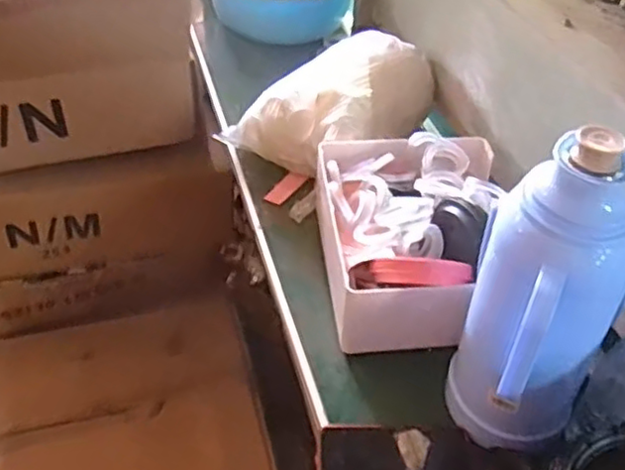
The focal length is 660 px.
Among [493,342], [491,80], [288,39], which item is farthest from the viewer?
[288,39]

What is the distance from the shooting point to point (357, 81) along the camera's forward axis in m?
1.034

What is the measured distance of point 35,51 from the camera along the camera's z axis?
1047 mm

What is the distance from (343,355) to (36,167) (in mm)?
685

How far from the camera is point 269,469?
1.235 m

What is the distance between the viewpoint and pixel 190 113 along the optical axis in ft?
3.994

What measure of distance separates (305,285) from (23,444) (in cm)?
67.4

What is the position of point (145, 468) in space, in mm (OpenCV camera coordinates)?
(-303, 419, 1242)

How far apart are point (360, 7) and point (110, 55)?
20.53 inches

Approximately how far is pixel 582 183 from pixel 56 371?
1.160 metres

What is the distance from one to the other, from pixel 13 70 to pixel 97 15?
0.162m

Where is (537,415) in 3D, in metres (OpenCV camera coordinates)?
(0.229, 0.182, 0.683)

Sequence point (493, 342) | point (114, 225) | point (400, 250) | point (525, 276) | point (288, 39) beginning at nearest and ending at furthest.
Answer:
1. point (525, 276)
2. point (493, 342)
3. point (400, 250)
4. point (114, 225)
5. point (288, 39)

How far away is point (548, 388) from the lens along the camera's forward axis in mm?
661

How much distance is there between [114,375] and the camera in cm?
138.6

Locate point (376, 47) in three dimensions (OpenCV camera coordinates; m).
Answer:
(0.110, -0.321, 1.091)

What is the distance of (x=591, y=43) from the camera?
78.5 centimetres

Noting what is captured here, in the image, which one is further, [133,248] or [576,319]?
[133,248]

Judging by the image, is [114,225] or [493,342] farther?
[114,225]

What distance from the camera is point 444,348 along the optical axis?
84.3 cm

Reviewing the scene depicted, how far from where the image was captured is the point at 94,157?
118.6 cm

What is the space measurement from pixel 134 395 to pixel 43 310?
0.252m

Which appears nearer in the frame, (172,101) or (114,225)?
(172,101)
